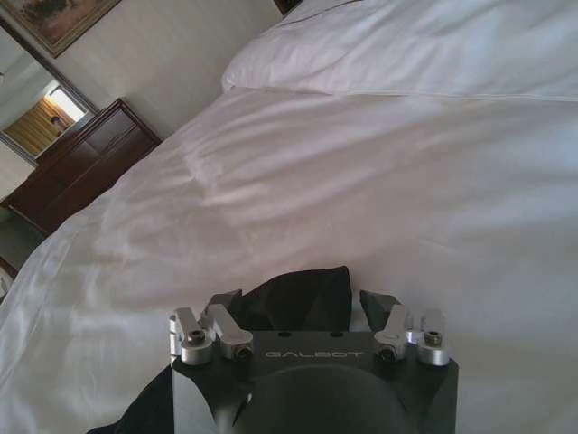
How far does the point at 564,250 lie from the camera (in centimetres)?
17.2

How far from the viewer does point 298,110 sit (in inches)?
23.32

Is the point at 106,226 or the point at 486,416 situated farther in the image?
the point at 106,226

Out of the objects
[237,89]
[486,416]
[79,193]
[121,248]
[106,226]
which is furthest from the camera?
[79,193]

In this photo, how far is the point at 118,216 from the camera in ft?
2.765

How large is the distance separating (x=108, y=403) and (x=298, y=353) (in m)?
0.309

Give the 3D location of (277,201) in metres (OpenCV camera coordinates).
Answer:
(-0.009, -0.022, 0.417)

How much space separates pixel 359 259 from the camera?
0.830 feet

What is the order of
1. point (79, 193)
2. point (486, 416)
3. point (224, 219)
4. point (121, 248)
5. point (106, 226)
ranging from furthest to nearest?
point (79, 193)
point (106, 226)
point (121, 248)
point (224, 219)
point (486, 416)

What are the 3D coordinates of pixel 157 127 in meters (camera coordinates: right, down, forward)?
(-1.151, -0.825, 3.176)

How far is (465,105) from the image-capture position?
0.309m

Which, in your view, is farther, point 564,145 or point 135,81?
point 135,81

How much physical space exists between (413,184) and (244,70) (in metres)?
1.007

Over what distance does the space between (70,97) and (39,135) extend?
1.336 ft

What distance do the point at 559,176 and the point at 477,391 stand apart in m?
0.130

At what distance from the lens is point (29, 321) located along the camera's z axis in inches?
25.93

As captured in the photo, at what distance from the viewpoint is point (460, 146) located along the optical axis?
0.266 metres

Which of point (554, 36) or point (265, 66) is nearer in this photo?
point (554, 36)

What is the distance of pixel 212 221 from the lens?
0.491 meters

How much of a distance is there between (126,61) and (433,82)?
3.199m

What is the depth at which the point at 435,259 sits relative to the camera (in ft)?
0.692

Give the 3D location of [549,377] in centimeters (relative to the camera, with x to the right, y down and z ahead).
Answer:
(10.7, 6.4, 14.3)

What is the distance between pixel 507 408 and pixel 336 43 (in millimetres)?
586
